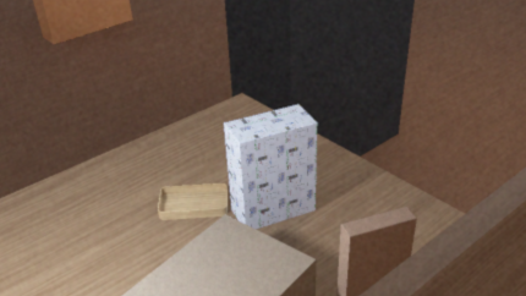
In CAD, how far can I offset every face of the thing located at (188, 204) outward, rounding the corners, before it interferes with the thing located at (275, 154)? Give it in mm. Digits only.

8

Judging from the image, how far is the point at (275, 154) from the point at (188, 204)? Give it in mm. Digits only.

235

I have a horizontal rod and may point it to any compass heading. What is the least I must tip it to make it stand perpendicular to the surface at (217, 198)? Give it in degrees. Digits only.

90

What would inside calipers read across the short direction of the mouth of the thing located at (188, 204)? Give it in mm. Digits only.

77

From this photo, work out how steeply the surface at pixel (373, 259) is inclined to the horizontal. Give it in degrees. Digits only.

90

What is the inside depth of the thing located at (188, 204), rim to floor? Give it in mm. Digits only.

17

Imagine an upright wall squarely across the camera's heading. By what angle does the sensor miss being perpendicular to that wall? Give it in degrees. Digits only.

57

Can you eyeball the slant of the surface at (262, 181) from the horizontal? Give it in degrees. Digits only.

90

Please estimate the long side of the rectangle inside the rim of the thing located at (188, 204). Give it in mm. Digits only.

127

